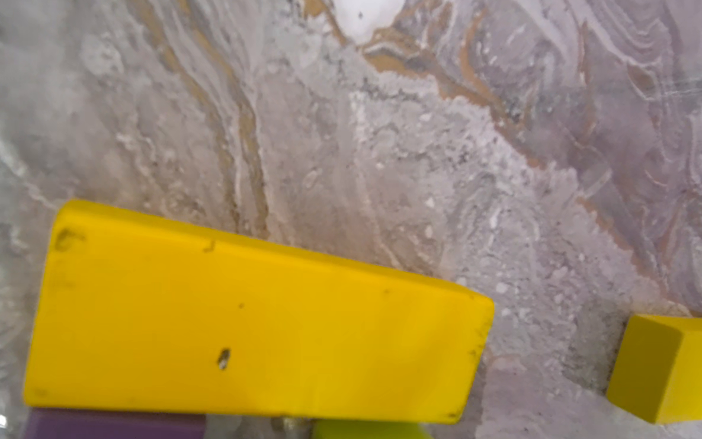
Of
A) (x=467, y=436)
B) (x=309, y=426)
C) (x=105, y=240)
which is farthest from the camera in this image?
(x=467, y=436)

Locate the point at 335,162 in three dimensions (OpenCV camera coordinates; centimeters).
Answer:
(-0.4, -1.1, 8.8)

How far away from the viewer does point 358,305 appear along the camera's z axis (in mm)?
78

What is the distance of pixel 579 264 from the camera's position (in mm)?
135

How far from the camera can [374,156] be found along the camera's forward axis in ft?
0.305

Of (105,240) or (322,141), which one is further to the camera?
(322,141)

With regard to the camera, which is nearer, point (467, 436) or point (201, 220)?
point (201, 220)

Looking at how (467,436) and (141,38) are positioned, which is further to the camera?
(467,436)

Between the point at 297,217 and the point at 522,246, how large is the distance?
69 millimetres

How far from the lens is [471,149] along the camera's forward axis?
0.350 ft

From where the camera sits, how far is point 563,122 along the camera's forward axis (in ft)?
0.396

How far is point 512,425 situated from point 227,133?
0.121 meters

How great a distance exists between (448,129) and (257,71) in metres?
0.048

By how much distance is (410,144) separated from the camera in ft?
0.319

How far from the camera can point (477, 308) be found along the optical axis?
9.4cm

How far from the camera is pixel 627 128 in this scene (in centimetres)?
13.4

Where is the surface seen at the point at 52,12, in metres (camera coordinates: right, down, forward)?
(-0.048, -0.032, 0.059)

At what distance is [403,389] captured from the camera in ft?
0.287

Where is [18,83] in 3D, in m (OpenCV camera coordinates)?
(-0.054, -0.021, 0.057)

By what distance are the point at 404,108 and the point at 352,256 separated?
33 mm

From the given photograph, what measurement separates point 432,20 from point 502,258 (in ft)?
0.199

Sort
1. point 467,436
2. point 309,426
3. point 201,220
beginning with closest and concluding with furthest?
point 201,220, point 309,426, point 467,436
